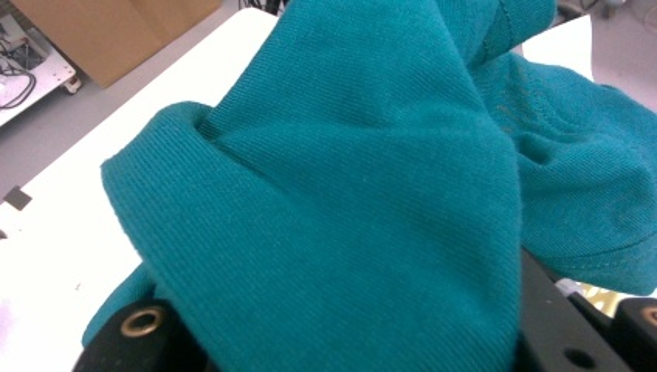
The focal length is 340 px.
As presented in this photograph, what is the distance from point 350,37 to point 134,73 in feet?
6.142

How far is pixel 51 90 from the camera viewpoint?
1.518 m

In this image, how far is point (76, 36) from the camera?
1.427 metres

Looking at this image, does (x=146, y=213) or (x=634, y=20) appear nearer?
(x=146, y=213)

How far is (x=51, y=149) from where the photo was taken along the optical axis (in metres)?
1.459

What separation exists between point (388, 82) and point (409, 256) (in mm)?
39

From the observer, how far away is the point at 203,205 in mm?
63

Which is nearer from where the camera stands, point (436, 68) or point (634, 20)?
point (436, 68)

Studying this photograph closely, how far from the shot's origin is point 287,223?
0.064 meters

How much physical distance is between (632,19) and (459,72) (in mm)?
1638

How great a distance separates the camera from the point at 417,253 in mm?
64

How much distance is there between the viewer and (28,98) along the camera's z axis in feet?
4.933

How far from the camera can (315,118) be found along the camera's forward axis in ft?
0.247

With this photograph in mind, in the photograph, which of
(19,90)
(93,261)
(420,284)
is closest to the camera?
(420,284)

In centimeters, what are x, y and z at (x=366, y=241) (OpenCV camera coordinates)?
(0.7, 1.1, 6.5)

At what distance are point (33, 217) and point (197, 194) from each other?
0.482 meters

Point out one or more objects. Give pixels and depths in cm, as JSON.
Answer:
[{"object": "cloth", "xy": [349, 192], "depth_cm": 6.8}]

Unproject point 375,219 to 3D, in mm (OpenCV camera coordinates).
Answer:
(9, 7, 67)
